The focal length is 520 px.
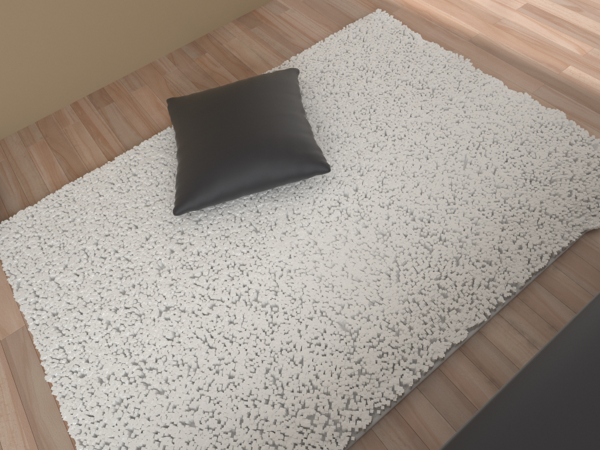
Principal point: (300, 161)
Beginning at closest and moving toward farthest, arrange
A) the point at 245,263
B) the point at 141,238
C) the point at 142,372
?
the point at 142,372 → the point at 245,263 → the point at 141,238

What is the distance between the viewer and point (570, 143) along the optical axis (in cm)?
192

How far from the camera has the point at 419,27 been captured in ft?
8.23

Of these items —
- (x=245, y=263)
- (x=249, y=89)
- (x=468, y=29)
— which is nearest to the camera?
(x=245, y=263)

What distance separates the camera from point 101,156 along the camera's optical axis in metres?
2.19

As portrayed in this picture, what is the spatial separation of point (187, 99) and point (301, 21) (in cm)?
86

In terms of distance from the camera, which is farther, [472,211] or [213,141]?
[213,141]

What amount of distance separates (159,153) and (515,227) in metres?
1.37

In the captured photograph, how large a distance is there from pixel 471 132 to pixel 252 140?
853 millimetres

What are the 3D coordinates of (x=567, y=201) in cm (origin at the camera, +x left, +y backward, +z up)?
(-91, -175, -14)

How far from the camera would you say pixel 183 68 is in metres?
2.51

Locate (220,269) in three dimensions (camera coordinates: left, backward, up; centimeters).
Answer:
(27, -174, -37)

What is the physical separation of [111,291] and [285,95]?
947 millimetres

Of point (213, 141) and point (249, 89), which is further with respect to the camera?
point (249, 89)

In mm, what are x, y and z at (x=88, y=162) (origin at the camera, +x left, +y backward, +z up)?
(894, -2176, -3)

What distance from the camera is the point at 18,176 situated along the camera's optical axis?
7.11ft

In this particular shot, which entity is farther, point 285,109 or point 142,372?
point 285,109

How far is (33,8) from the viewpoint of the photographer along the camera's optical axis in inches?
82.4

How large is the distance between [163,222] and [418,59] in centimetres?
130

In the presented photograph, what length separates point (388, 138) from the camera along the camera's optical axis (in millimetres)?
2021

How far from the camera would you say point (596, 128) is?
198 cm

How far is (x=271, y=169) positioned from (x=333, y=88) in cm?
60

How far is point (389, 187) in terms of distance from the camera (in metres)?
1.87
